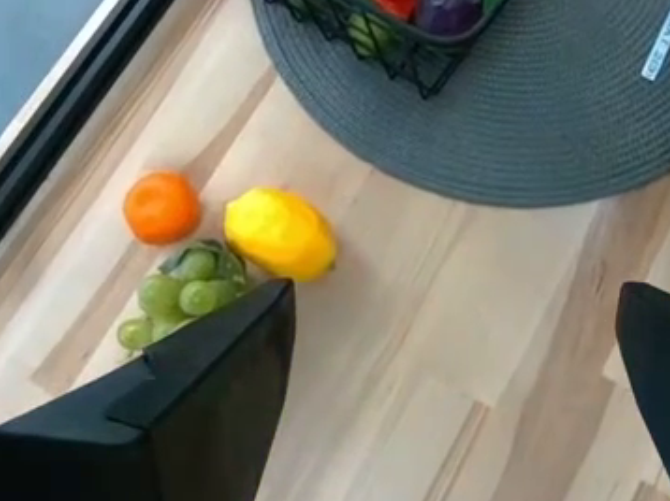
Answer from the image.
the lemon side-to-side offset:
8.4 cm left
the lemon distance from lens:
33.1 cm
